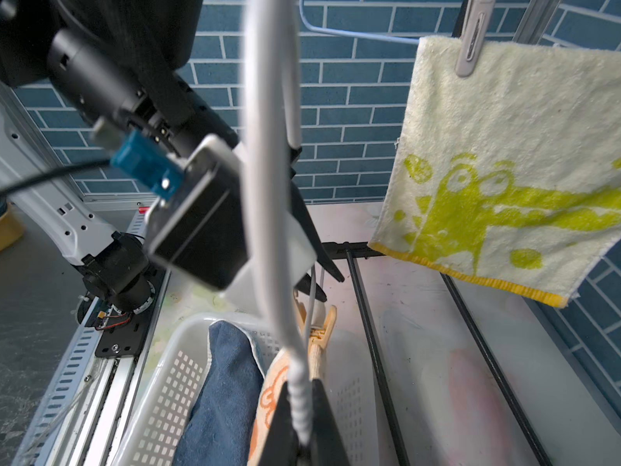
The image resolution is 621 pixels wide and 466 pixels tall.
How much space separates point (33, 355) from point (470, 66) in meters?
0.702

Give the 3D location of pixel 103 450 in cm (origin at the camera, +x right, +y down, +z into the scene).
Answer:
(-28.3, 27.7, 33.2)

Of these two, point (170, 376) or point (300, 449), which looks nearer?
point (300, 449)

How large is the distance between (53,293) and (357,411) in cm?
58.8

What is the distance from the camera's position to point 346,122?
24.47 inches

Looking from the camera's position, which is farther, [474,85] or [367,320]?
[367,320]

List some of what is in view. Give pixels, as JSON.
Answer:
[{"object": "white hanger", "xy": [271, 162]}]

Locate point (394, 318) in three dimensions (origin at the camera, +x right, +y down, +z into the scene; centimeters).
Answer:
(15.6, 14.9, 49.3)

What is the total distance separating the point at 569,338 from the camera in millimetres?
492

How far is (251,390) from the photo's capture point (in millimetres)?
324

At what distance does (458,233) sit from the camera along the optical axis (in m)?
0.337

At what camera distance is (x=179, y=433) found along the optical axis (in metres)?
0.333

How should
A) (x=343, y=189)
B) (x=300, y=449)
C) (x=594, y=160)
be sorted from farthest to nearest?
(x=343, y=189)
(x=594, y=160)
(x=300, y=449)

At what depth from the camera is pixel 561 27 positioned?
49.6 cm

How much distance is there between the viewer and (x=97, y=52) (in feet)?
0.423

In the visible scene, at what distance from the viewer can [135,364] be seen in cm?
41.3

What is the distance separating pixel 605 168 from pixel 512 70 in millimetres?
116

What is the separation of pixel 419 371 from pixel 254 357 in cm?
27.3
